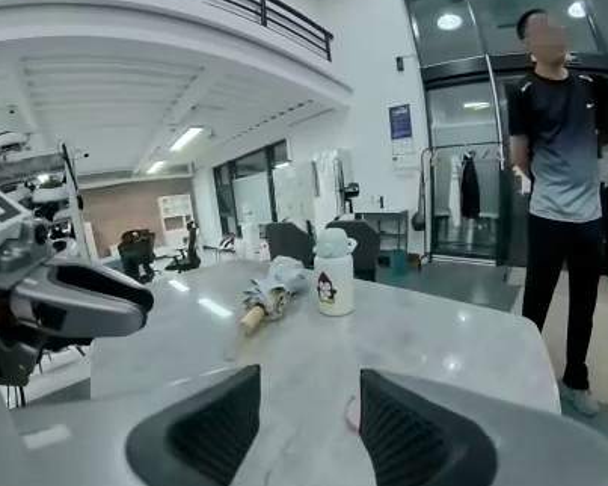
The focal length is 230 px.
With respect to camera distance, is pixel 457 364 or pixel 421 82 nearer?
pixel 457 364

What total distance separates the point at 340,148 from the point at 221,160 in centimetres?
340.0

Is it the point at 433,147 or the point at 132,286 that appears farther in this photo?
the point at 433,147

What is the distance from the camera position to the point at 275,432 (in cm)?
21.3

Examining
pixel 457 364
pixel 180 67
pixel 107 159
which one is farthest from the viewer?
pixel 107 159

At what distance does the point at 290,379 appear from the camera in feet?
0.99

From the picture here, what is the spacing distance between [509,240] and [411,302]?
9.696 ft

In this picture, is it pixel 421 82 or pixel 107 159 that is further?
pixel 107 159

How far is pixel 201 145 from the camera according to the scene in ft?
15.66

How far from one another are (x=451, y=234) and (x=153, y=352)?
346.6 centimetres

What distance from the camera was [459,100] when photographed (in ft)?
7.92

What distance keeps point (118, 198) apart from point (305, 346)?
6.21 metres

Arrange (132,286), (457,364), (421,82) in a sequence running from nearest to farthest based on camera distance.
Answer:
(132,286), (457,364), (421,82)

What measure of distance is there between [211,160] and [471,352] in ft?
20.23

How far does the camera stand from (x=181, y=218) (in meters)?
5.08

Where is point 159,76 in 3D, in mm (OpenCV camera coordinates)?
(-1611, -1887, 2002)

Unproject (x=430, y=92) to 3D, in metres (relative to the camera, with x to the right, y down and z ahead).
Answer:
(1.745, -2.126, 2.636)

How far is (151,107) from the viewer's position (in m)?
2.65

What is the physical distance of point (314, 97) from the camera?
109.58 inches

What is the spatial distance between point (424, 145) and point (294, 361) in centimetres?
310.9

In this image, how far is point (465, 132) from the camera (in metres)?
2.46

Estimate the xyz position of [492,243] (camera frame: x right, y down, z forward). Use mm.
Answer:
(2503, -27, 2501)

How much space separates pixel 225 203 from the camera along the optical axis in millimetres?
5228
